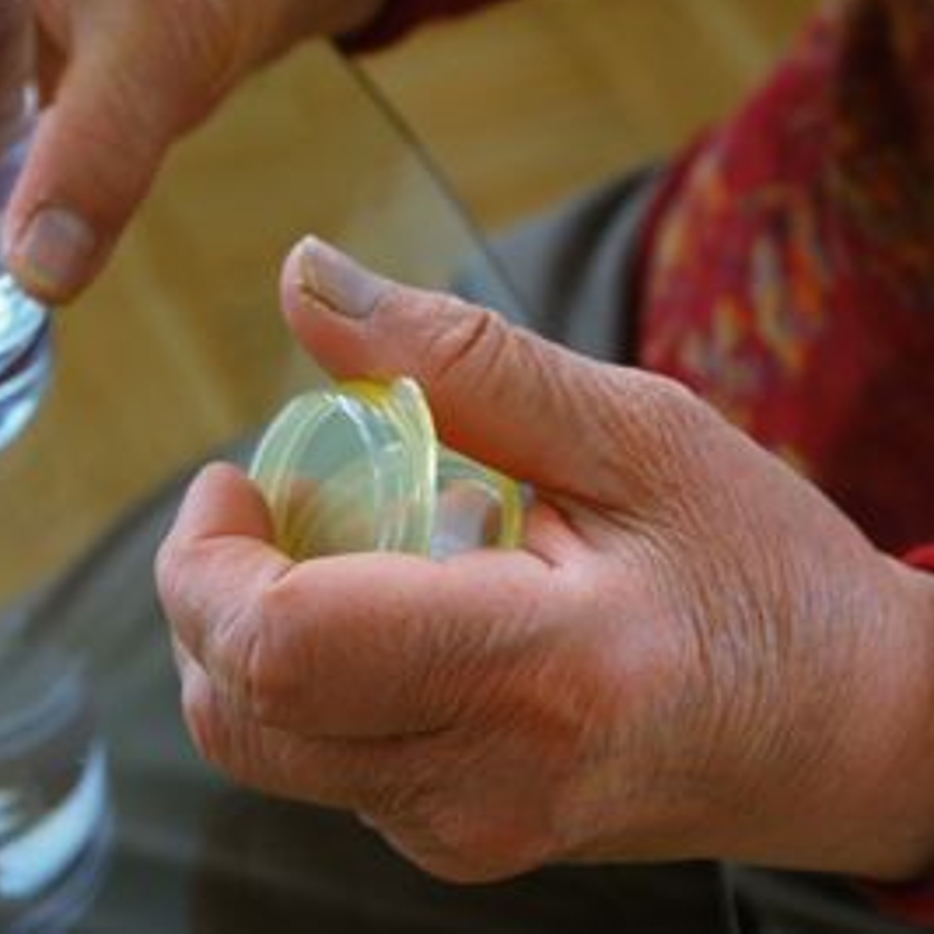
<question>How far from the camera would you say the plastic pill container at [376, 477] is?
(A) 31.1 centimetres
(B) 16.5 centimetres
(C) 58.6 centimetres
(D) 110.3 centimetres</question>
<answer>(C)</answer>
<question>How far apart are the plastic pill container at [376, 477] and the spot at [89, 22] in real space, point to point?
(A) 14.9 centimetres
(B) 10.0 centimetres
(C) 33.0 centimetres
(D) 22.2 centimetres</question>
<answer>(A)</answer>
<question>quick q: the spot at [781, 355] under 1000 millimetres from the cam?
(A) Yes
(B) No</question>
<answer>(A)</answer>
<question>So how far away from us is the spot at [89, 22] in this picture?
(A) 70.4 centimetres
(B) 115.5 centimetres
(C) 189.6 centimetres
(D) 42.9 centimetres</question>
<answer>(A)</answer>
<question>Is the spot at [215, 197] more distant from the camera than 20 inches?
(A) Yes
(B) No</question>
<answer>(A)</answer>
